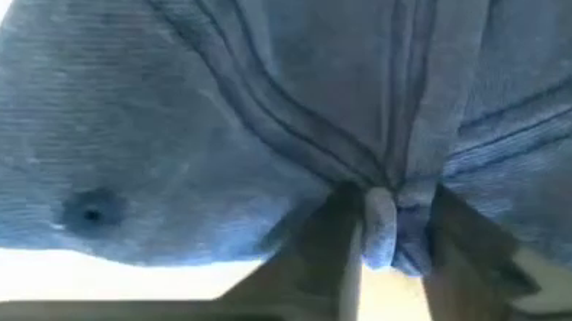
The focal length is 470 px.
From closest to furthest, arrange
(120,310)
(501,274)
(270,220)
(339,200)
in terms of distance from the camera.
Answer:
(120,310), (501,274), (339,200), (270,220)

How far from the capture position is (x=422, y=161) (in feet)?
0.327

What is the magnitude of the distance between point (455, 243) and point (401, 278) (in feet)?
0.105

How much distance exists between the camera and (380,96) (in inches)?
4.11

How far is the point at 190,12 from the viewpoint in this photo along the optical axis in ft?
0.332

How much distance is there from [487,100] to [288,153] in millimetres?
47

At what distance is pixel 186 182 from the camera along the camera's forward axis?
111mm

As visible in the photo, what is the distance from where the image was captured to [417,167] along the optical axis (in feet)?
0.328

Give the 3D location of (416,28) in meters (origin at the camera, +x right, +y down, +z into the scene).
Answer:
(0.029, -0.029, 0.099)

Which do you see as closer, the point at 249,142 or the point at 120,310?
the point at 120,310

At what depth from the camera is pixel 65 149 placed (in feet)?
0.346

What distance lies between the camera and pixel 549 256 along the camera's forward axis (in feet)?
0.333

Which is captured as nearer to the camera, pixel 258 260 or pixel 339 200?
pixel 339 200

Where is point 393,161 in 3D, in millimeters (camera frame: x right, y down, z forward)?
(24, 0, 103)

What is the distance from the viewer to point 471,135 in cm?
10.2

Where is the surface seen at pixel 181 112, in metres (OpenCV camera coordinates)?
(-0.023, -0.011, 0.107)

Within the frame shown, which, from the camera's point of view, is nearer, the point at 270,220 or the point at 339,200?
the point at 339,200

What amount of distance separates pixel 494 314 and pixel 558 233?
0.050 meters

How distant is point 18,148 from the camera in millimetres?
105

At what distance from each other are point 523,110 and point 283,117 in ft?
0.180

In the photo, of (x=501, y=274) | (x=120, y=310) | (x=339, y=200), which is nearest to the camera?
(x=120, y=310)

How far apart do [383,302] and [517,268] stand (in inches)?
1.90

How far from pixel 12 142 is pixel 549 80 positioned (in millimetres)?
117
